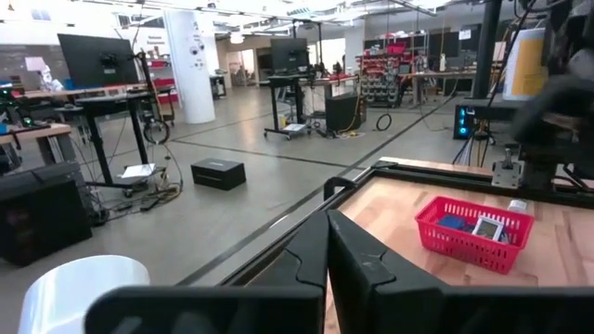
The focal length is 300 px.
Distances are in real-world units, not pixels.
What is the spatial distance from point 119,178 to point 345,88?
12.731ft

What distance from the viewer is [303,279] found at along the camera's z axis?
6.0 centimetres

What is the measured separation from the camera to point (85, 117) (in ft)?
9.25

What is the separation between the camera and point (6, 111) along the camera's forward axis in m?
2.31

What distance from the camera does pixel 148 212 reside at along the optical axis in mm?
2638

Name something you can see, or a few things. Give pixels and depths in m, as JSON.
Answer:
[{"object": "red tray", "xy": [473, 233], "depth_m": 0.461}]

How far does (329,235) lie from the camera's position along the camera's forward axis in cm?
8.7

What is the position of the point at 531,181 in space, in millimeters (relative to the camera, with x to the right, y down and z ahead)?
(499, 25, 639)

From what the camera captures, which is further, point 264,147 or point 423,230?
point 264,147

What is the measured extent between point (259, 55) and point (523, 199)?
578.6cm

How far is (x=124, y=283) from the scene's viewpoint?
0.25 meters

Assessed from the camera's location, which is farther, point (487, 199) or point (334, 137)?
point (334, 137)

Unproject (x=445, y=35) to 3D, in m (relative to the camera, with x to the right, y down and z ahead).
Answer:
(2.441, -2.235, 4.965)

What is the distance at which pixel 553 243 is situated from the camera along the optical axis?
19.33 inches

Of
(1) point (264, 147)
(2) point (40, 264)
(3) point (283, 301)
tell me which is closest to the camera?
(3) point (283, 301)

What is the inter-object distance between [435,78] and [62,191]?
208.38 inches

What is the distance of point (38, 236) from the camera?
2036 millimetres

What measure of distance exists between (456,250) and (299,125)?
4.40m
